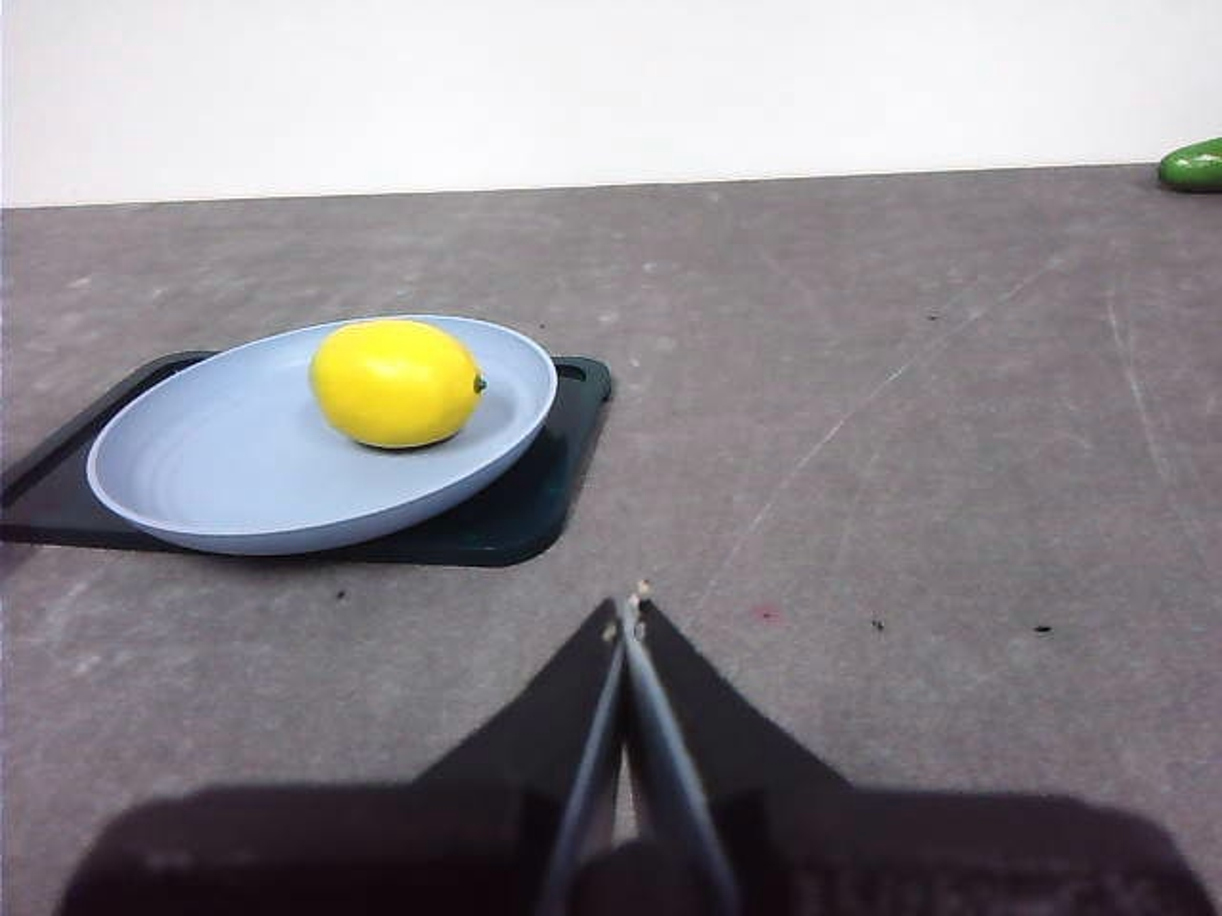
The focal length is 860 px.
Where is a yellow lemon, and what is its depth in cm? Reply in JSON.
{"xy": [396, 382], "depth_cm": 36.0}
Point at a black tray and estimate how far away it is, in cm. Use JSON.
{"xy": [535, 500], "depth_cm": 36.1}
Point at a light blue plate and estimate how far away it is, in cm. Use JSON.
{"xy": [210, 478], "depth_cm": 38.3}
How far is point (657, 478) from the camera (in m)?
0.380
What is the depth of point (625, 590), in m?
0.321
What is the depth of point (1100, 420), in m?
0.391
